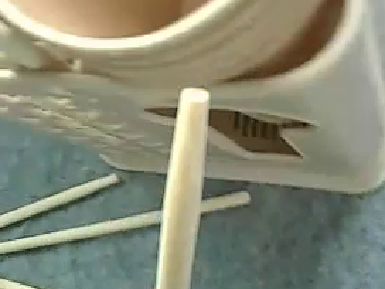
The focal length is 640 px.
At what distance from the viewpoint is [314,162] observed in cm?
23.8

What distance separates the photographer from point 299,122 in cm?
17.4

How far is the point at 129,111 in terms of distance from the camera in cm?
18.2

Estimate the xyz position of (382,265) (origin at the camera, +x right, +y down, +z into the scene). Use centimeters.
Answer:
(8.0, 5.1, 26.3)

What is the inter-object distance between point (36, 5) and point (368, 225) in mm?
179

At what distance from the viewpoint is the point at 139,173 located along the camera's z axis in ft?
1.03

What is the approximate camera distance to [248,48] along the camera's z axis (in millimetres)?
127

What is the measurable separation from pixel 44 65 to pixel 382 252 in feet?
0.57

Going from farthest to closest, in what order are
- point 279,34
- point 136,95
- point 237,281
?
point 237,281
point 136,95
point 279,34

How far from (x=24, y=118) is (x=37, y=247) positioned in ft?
0.40

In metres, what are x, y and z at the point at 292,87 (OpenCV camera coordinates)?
(0.022, -0.012, 0.140)

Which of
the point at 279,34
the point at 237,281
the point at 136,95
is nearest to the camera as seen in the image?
the point at 279,34

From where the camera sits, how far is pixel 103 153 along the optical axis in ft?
1.01

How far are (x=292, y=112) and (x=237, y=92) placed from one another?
0.077 ft

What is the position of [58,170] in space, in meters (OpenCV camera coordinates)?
(-0.069, 0.014, 0.330)

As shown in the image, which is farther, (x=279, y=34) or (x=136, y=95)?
(x=136, y=95)

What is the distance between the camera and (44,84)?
0.523 feet

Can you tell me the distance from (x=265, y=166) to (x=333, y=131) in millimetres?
84

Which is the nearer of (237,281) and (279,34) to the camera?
(279,34)

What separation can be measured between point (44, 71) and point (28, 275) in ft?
0.66

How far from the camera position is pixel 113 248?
1.016 feet

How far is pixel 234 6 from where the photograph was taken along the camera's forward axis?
0.370 ft
